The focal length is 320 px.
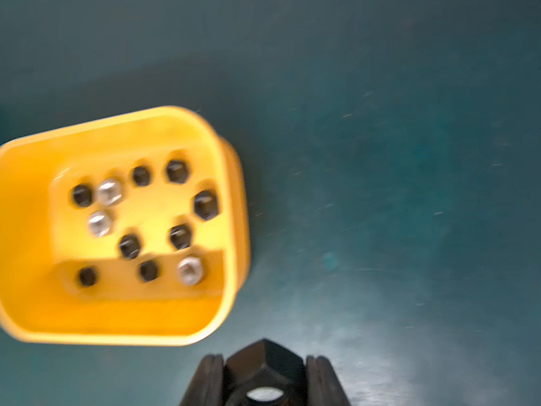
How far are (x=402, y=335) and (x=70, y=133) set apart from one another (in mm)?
306

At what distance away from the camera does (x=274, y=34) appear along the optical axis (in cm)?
27.8

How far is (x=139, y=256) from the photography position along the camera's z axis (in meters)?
0.311

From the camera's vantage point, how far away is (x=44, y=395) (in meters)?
0.343

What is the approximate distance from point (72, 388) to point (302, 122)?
0.347 metres

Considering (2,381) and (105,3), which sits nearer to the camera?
(105,3)

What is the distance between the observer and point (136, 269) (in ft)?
1.019

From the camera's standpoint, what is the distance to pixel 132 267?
0.312m

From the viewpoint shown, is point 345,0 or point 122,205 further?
point 122,205

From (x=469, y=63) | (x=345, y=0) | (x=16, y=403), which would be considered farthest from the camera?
(x=16, y=403)

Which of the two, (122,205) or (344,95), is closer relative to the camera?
(344,95)

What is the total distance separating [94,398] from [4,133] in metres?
0.295

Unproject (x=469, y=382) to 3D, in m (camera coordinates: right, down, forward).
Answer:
(0.145, 0.123, 0.248)

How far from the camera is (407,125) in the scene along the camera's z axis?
255mm

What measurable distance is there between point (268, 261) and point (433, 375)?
0.147 m

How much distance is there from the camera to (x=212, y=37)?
0.959 feet

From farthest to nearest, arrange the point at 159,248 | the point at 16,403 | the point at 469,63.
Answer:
the point at 16,403 > the point at 159,248 > the point at 469,63

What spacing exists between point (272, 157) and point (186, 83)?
108mm

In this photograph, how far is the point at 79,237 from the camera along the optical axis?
0.327 m

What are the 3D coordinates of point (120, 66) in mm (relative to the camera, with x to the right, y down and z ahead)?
(-153, -130, 316)

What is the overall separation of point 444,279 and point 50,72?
42.6 cm

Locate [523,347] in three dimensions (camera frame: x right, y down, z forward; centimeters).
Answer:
(17.7, 9.5, 24.0)

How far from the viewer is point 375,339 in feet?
0.862
